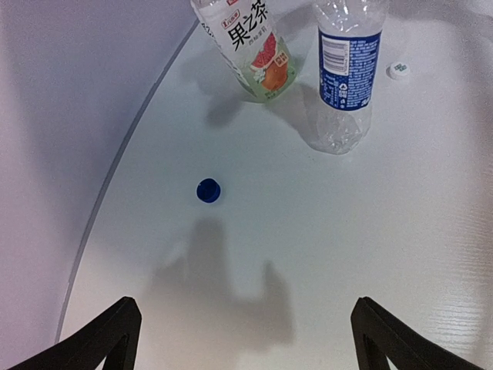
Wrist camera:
Which of the blue label and the blue cap seen at (208, 189) is the camera farther from?
The blue cap.
how wide the blue cap seen at (208, 189) is?
Approximately 2.9 centimeters.
